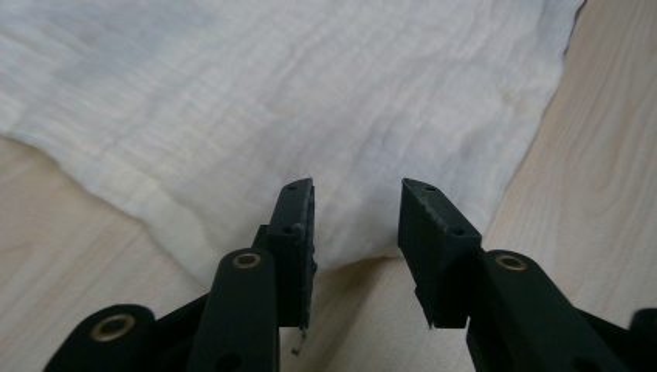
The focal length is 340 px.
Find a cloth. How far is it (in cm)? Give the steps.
Pixel: (194, 103)
Opposite edges: (25, 141), (530, 141)
Size in the image = 530 − 25 = 505 px
Physical size ≈ 21.7 cm
Depth = focal length × physical size ÷ size in the image = 340 × 21.7 ÷ 505 = 14.6 cm
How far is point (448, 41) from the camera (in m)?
0.17
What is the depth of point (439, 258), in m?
0.07
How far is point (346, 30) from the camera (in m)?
0.17
